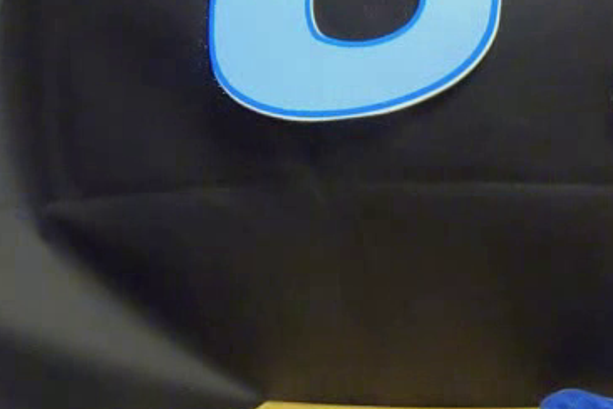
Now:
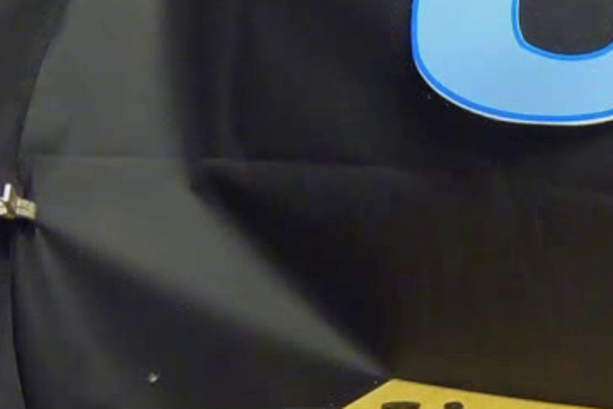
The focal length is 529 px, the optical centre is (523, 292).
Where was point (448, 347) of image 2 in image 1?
[315, 362]
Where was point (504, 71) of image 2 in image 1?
[303, 67]
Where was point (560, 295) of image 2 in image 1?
[401, 296]
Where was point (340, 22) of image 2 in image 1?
[149, 44]
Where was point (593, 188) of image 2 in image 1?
[412, 178]
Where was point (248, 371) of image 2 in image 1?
out of view
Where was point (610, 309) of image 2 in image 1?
[456, 303]
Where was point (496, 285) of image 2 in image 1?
[336, 294]
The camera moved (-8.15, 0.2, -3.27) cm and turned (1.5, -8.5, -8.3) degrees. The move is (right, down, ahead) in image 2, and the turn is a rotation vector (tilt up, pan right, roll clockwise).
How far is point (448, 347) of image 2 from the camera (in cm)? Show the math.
Match in image 1: (315, 362)
Lens distortion: too large to triangulate
Depth ~ 61.9 cm
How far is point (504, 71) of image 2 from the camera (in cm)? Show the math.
Match in image 1: (303, 67)
Lens distortion: too large to triangulate
Depth ~ 46.3 cm
